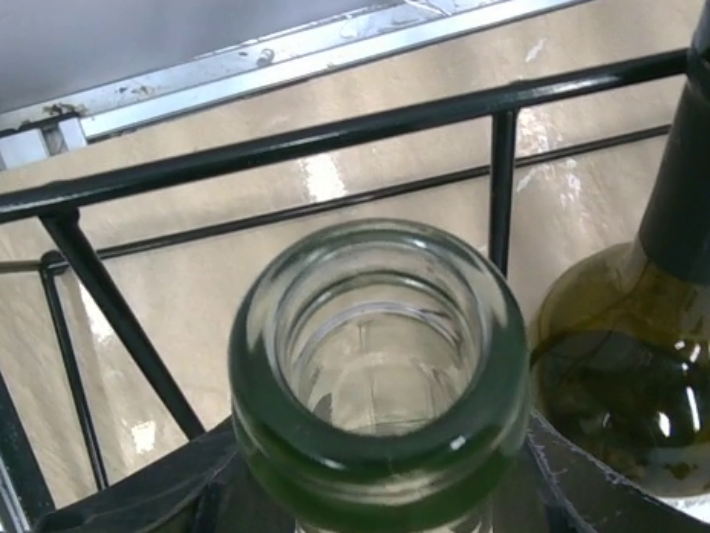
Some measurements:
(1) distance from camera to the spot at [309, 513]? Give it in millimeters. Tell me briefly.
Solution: Somewhere near 94 mm.
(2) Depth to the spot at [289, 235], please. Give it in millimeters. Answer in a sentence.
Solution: It's roughly 327 mm from the lens.
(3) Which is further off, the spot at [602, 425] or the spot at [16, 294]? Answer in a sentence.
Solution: It's the spot at [16, 294].
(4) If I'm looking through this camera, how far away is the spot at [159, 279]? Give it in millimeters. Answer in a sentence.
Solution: I'd say 326 mm.
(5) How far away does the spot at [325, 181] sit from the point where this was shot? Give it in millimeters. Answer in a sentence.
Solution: It's 326 mm away.
